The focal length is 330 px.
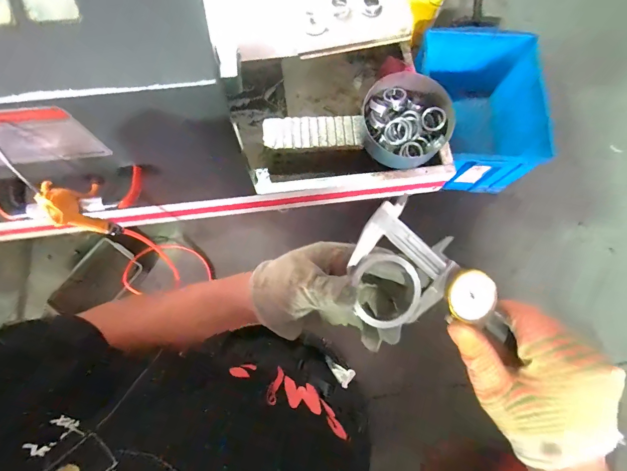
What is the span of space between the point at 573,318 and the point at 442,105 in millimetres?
1415

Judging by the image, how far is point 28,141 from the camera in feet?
1.43

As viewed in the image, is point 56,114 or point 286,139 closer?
point 56,114

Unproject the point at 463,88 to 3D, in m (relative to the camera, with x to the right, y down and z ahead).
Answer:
(0.681, -0.665, 1.505)

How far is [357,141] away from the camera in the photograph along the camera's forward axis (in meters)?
0.78

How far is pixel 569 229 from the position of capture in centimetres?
157.2

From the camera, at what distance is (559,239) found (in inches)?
63.49

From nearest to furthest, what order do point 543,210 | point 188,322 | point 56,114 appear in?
point 188,322
point 56,114
point 543,210

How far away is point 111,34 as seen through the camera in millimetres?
456

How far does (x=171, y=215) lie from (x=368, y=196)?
0.47 meters

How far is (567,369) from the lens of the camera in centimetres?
21.4

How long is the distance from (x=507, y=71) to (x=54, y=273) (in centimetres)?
216.2

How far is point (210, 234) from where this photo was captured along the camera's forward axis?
1467mm

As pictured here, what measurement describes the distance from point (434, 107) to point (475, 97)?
38.69 inches

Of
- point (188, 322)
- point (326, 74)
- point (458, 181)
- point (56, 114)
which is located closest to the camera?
point (188, 322)

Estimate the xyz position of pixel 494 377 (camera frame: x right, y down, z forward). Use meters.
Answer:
(0.128, 0.100, 0.235)

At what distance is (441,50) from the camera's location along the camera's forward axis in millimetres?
1389

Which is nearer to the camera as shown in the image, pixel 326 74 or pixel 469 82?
pixel 326 74

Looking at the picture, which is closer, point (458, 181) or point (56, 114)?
point (56, 114)

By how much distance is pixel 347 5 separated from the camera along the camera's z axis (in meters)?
0.75

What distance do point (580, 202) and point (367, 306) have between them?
1777 millimetres

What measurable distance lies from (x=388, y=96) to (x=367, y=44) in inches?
4.84

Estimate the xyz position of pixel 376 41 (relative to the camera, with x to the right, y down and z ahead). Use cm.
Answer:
(14.3, -43.8, 75.1)
